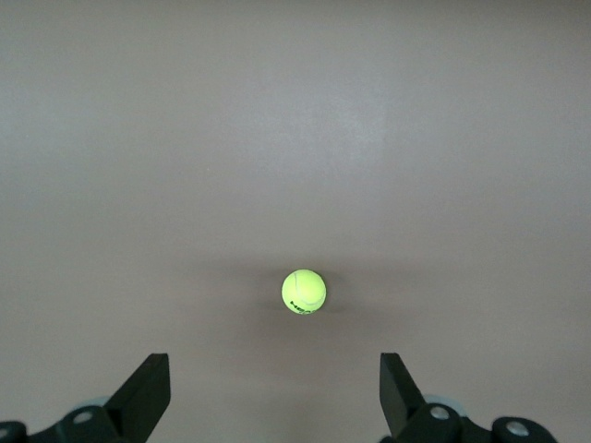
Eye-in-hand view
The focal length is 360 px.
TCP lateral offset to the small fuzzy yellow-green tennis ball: 1.8 cm to the right
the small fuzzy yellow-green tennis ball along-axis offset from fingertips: 33.7 cm
